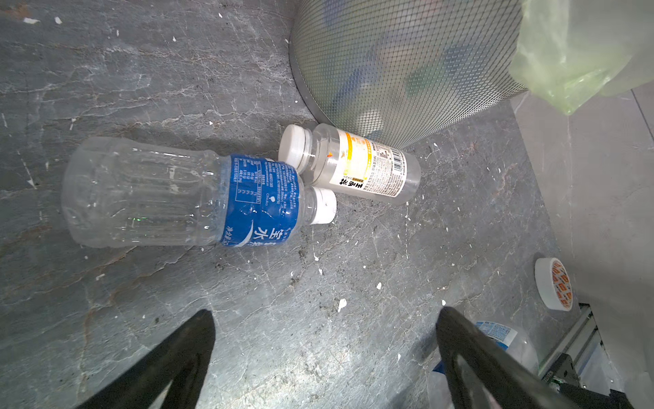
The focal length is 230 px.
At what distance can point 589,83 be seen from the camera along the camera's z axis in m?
0.145

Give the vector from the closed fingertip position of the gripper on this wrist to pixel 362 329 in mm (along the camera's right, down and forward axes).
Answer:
(37, 79, 142)

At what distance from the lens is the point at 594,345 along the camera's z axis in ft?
1.635

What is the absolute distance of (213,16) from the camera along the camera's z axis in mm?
233

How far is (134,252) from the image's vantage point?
161mm

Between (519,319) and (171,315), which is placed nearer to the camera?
(171,315)

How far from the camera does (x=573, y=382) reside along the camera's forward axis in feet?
1.318

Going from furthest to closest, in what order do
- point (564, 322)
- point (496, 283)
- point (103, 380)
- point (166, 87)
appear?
1. point (564, 322)
2. point (496, 283)
3. point (166, 87)
4. point (103, 380)

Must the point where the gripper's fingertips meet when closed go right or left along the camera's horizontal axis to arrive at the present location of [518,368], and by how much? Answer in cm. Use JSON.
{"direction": "right", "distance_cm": 5.3}

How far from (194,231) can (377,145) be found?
0.171 metres

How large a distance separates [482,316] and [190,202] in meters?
0.404

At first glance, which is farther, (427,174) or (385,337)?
(427,174)

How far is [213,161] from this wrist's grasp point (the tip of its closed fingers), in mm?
114

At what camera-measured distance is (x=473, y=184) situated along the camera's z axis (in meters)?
0.412

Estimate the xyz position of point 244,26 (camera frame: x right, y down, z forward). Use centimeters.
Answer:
(-9.0, -16.9, 24.9)

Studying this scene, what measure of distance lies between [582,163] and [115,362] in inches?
33.81

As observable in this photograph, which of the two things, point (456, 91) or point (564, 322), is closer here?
point (456, 91)

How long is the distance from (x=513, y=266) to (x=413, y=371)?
29.9 centimetres

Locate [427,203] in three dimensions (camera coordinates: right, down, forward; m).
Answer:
(0.147, 0.013, 0.335)

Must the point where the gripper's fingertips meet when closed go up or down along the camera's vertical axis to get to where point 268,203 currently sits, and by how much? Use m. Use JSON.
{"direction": "up", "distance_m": 0.044}

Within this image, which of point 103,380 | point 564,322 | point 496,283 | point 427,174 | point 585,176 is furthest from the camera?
point 585,176

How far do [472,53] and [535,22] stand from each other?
0.115ft

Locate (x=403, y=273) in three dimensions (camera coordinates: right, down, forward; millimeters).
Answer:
(94, 92, 281)

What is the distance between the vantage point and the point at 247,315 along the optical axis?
0.187 m

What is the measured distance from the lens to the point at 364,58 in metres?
0.192

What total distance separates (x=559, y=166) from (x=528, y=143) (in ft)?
0.284

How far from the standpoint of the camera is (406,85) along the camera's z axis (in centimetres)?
19.1
